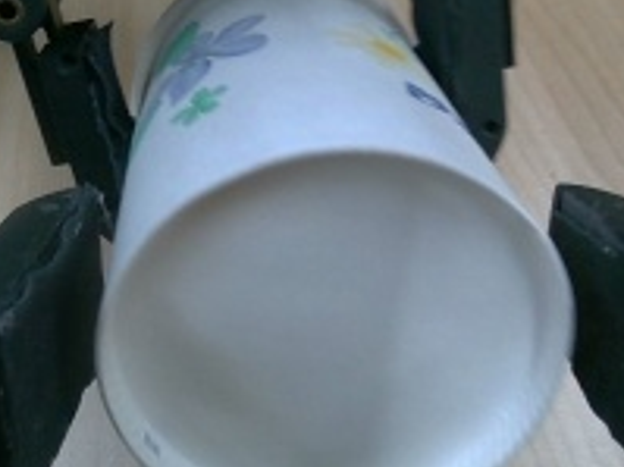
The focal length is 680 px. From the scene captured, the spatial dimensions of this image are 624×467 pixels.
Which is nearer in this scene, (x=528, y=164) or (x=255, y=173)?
(x=255, y=173)

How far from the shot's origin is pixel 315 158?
75mm

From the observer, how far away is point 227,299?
3.26 inches

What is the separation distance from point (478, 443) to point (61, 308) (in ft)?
0.188

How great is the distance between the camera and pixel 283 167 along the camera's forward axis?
7.5cm

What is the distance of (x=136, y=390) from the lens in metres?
0.087

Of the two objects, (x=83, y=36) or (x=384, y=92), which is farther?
(x=83, y=36)

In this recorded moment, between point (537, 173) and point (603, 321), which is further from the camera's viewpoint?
point (537, 173)

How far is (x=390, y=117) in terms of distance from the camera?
8.2 centimetres

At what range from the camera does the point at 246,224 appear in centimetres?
7.9

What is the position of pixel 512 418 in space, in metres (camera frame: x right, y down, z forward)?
(0.025, 0.023, 0.089)

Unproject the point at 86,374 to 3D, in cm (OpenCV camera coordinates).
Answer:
(-2.8, 1.7, 8.4)

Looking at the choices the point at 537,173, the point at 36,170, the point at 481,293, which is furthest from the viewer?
the point at 36,170

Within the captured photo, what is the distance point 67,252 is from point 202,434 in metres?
0.031

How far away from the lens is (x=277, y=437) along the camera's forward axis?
92mm

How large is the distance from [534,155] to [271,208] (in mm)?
179

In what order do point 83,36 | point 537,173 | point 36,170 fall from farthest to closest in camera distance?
1. point 36,170
2. point 537,173
3. point 83,36

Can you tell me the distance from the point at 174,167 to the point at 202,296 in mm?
17

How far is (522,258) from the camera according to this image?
0.248 feet

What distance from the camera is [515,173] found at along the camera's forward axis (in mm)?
233

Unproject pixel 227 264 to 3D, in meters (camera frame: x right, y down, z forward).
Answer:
(-0.010, 0.004, 0.081)

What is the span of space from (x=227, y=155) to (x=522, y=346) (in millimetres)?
39

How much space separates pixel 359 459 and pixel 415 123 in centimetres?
4.6
